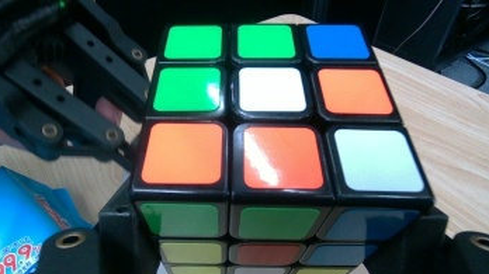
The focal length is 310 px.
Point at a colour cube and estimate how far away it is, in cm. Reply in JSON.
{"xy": [281, 184], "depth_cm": 5.0}
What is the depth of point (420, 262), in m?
0.061
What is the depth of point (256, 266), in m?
0.076
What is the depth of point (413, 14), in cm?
121.6
